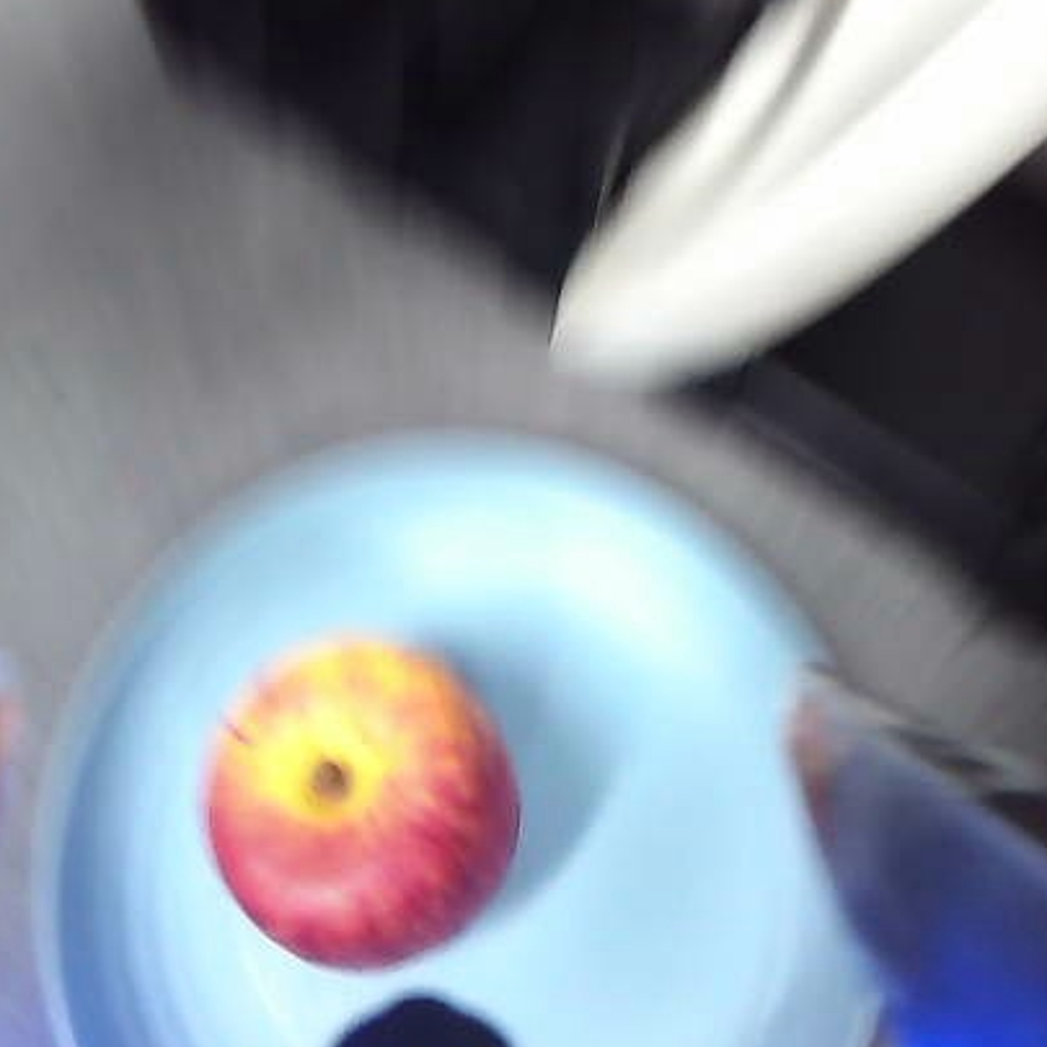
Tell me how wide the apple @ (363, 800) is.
About 6.5 centimeters, judging by the image.
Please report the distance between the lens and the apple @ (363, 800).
I'd say 24.0 centimeters.
